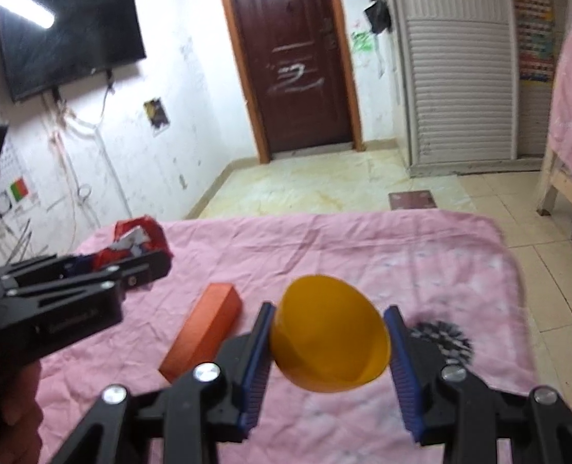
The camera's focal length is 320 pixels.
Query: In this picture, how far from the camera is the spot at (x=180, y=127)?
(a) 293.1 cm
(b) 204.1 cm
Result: (b)
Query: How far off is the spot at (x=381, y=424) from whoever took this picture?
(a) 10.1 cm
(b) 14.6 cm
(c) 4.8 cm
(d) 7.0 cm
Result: (b)
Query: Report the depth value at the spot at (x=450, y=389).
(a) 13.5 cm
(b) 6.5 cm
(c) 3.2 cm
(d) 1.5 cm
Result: (b)
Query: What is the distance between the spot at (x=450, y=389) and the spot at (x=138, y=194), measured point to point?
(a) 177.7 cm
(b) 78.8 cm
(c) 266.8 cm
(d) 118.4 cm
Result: (a)
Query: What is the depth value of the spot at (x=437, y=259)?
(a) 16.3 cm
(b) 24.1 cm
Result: (b)
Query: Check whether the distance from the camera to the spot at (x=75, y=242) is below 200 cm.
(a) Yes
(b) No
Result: (a)
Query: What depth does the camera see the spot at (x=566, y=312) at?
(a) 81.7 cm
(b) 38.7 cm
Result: (a)
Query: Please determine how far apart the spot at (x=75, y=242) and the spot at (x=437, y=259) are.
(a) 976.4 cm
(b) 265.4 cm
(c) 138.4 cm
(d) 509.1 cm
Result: (c)
